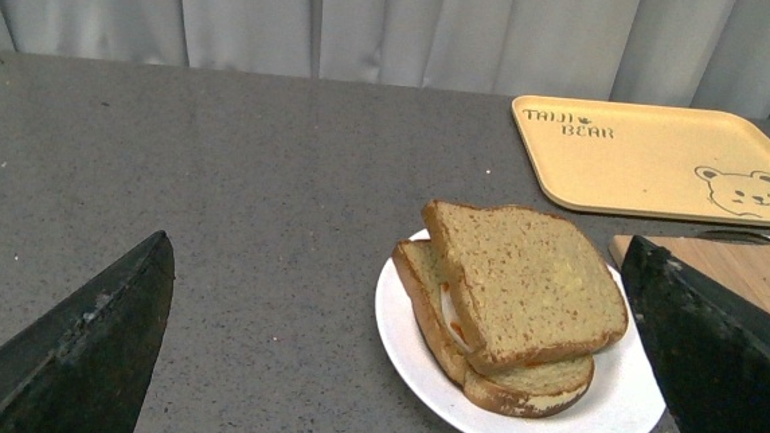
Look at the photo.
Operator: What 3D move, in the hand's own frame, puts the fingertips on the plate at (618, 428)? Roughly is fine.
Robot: right by 6 in; down by 9 in; forward by 5 in
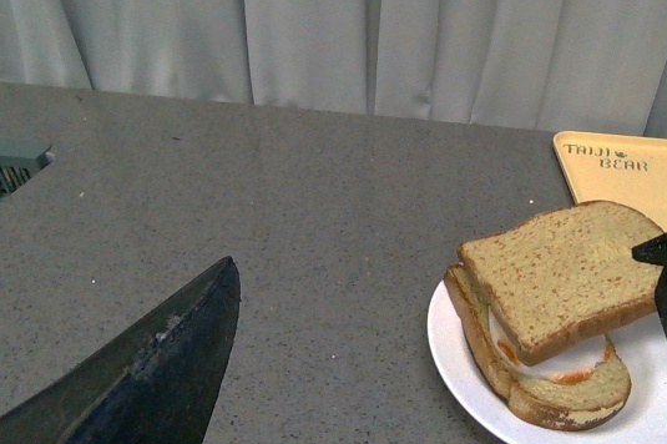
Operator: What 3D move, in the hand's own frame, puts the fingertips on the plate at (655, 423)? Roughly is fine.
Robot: right by 6 in; down by 9 in; forward by 5 in
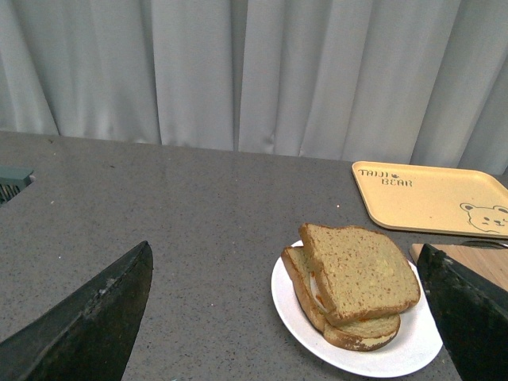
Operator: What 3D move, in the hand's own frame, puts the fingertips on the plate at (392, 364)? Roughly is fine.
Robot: right by 5 in; down by 9 in; forward by 4 in
